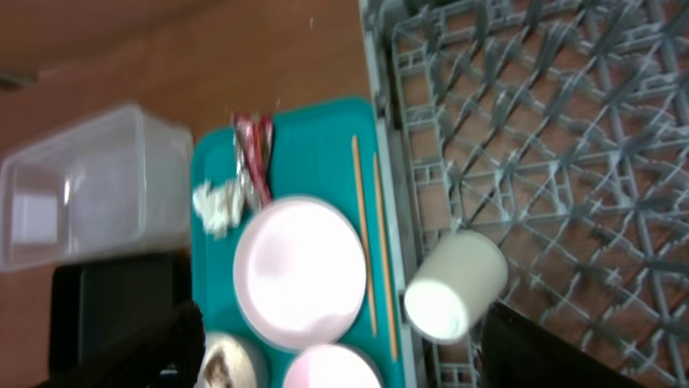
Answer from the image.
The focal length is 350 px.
Sideways distance, fingertips to the pink bowl at column 299, row 263? [millimeters]

56 mm to the left to line up with the pink bowl at column 299, row 263.

what's the side-to-side gap from the fingers to the chopstick at column 355, row 140
[millimeters]

16 mm to the right, approximately.

Would the gripper still be short of the pink bowl at column 299, row 263 after advancing 700 mm in the direction it points?

no

